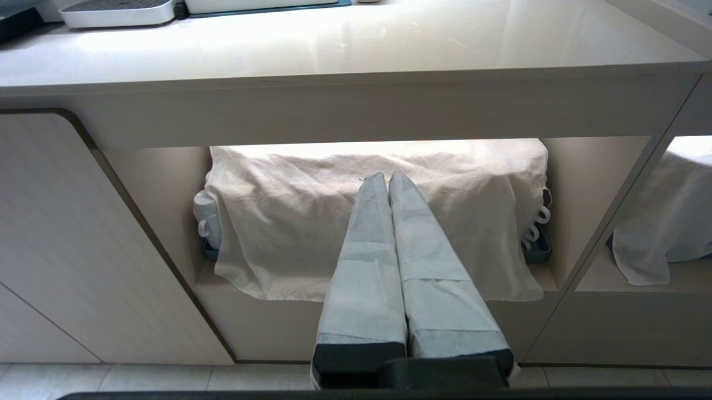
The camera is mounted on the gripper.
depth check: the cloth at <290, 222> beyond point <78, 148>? Yes.
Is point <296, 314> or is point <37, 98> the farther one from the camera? That's point <296, 314>.
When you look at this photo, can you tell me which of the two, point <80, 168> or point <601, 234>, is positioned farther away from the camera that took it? point <601, 234>
